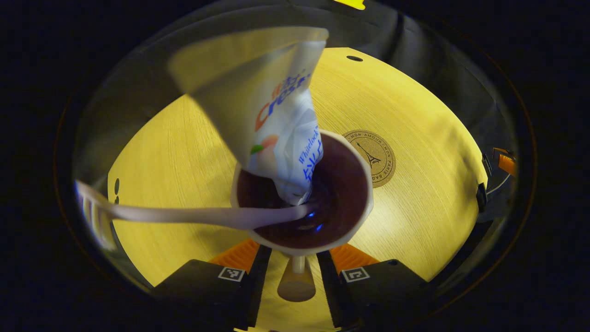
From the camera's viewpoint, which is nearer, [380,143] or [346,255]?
[346,255]

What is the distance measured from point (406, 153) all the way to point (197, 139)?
1.058ft

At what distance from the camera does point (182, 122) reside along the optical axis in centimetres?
20.9

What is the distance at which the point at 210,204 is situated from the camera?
0.509 feet

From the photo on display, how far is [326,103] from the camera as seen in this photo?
8.29 inches

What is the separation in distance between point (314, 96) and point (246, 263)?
0.263 meters

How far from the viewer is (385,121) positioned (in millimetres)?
196

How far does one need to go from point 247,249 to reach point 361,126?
217mm

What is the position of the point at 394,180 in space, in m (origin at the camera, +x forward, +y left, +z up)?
(0.162, -0.131, -0.017)

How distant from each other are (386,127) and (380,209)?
0.471 feet

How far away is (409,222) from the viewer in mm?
140

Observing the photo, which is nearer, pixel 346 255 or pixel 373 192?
pixel 346 255

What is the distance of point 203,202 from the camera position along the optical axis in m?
0.156

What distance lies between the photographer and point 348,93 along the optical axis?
223 millimetres

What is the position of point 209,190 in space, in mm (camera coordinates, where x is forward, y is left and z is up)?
(162, 106, -30)

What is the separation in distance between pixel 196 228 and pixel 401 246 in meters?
0.266

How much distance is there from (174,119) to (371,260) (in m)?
0.385

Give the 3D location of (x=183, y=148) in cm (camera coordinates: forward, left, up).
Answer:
(18.7, 18.0, 3.8)

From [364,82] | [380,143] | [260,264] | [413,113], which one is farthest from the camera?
[364,82]

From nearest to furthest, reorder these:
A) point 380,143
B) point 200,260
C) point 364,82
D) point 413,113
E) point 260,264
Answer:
point 260,264 → point 200,260 → point 380,143 → point 413,113 → point 364,82

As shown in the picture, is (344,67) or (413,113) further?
(344,67)

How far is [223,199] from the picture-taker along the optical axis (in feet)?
0.518

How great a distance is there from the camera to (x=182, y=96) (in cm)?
24.5
